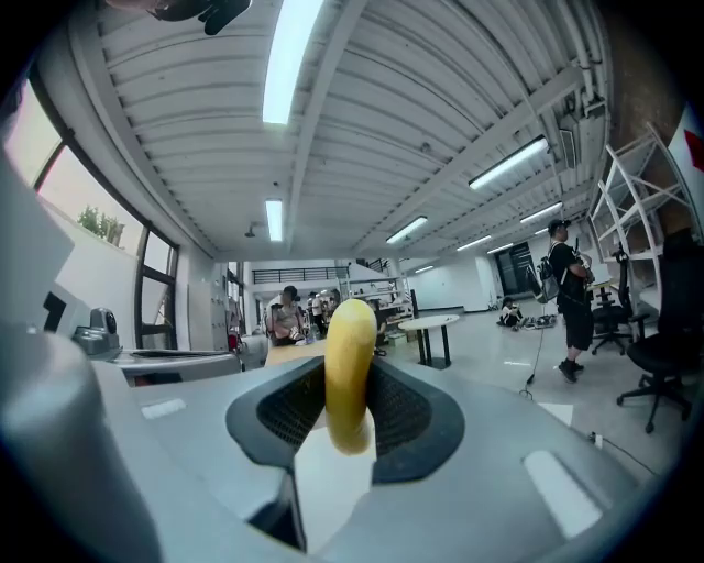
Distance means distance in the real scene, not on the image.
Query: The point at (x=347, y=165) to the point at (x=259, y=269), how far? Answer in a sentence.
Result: The vector from the point at (x=347, y=165) to the point at (x=259, y=269) has a length of 393 cm.
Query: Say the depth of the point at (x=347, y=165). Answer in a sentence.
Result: Measured from the camera, the point at (x=347, y=165) is 171 cm away.
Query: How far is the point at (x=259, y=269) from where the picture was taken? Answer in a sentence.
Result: The range from the camera to the point at (x=259, y=269) is 445 cm.
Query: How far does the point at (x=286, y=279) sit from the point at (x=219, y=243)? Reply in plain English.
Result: Straight-line distance, the point at (x=219, y=243) to the point at (x=286, y=279): 209 cm.
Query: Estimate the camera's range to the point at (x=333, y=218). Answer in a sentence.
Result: Looking through the camera, the point at (x=333, y=218) is about 287 cm away.
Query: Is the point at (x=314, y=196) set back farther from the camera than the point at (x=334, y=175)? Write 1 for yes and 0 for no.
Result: 1
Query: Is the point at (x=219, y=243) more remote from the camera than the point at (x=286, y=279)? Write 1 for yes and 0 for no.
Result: 0
